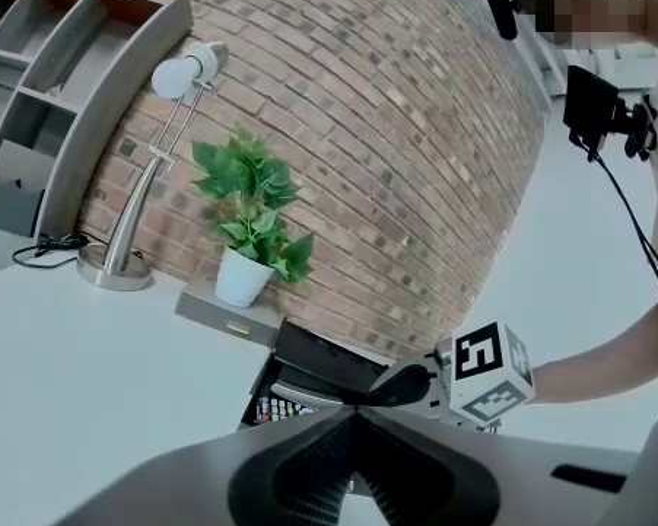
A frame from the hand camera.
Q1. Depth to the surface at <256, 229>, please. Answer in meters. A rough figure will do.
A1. 0.41 meters

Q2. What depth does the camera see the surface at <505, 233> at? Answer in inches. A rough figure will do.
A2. 35 inches

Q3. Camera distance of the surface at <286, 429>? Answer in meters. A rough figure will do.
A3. 0.07 meters

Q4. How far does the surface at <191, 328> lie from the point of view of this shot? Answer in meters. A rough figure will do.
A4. 0.34 meters

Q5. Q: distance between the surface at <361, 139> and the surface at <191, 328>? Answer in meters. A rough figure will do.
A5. 0.61 meters

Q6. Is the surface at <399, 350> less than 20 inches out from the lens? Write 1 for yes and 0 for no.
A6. 0

